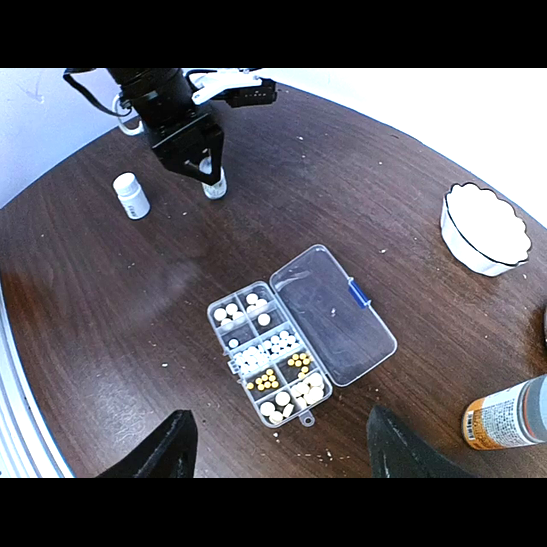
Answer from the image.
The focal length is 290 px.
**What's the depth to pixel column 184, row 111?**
0.232 m

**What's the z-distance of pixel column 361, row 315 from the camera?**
0.282 m

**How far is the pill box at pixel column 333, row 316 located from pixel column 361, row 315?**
0.028 m

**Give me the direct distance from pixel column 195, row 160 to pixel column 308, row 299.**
0.185 m

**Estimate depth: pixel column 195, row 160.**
0.279 m

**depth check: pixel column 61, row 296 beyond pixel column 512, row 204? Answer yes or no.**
no

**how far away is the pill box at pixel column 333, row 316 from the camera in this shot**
0.282 m

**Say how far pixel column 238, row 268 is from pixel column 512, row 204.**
0.475 m

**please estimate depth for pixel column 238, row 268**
0.313 m

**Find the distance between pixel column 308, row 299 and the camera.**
0.292 m

